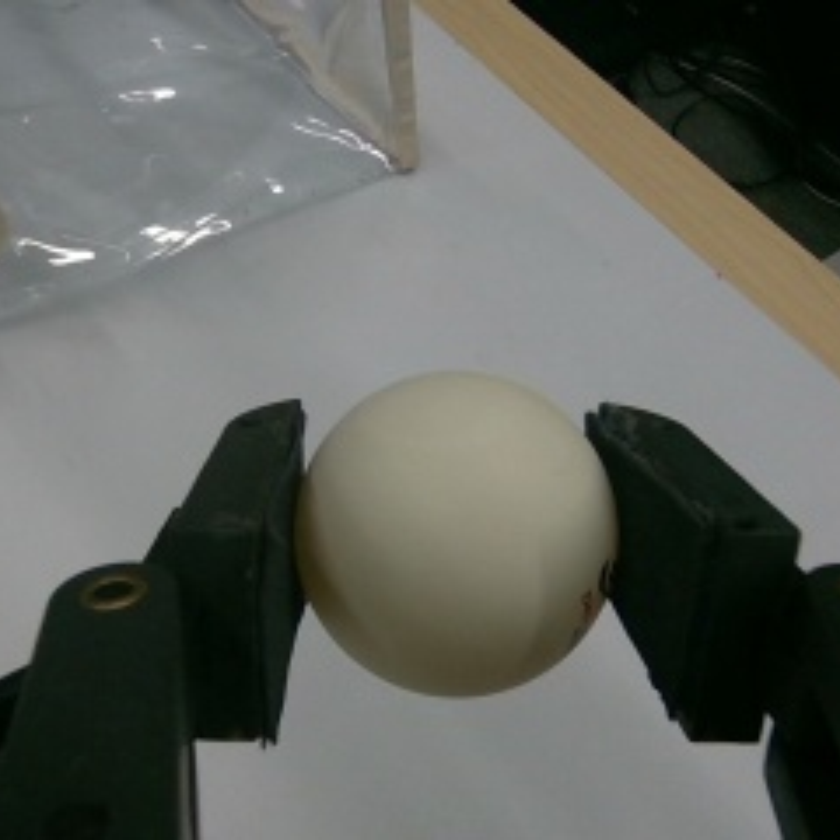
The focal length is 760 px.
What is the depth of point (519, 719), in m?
0.235
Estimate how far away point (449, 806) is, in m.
0.218
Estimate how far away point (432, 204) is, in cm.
35.5
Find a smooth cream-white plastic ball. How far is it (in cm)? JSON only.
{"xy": [456, 502], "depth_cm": 8.1}
